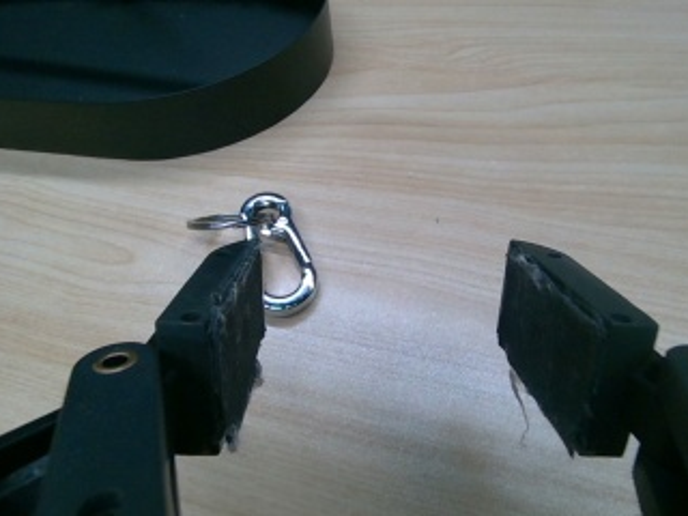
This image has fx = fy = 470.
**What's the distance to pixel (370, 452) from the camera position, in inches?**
Approximately 4.8 in

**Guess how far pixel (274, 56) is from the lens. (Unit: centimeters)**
Approximately 18.8 cm

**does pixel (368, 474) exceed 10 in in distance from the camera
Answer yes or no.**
No

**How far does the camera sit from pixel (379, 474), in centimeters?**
Approximately 11.7 cm

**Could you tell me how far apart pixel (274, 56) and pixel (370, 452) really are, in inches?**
Approximately 6.0 in

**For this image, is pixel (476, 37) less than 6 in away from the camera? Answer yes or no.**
No

